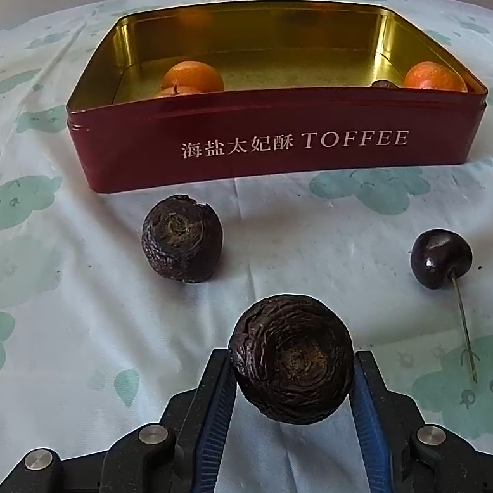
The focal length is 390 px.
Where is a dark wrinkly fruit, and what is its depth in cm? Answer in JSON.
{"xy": [291, 357], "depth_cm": 10.8}
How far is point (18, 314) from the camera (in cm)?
14.5
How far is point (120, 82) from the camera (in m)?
0.27
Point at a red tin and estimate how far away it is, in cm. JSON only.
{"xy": [270, 148], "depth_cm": 19.5}
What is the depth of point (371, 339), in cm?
15.1
